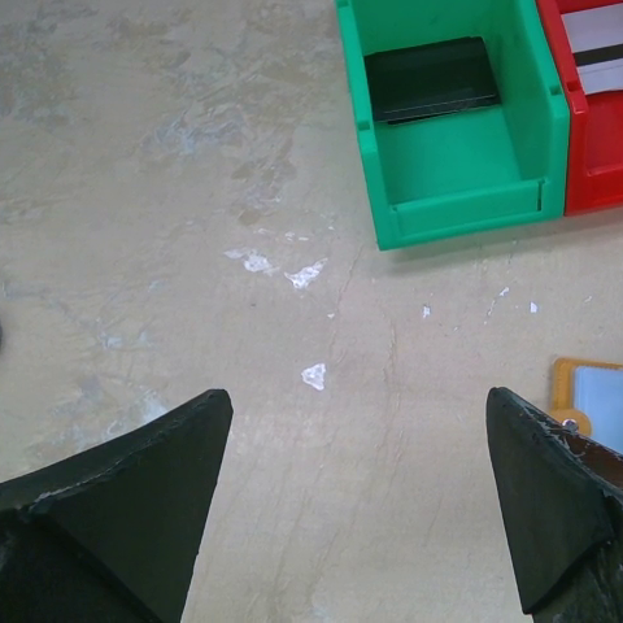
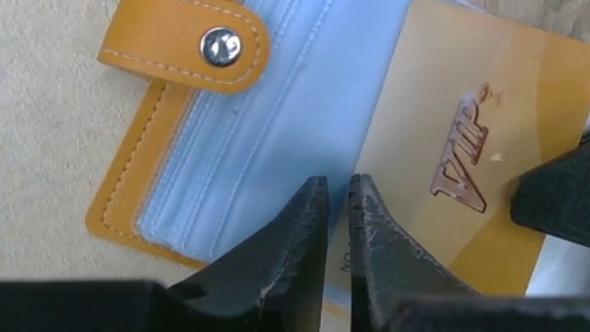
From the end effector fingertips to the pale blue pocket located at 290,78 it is 0.03 meters.
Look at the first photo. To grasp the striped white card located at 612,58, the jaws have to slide right.
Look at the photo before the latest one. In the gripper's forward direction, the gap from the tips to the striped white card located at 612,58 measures 0.30 meters.
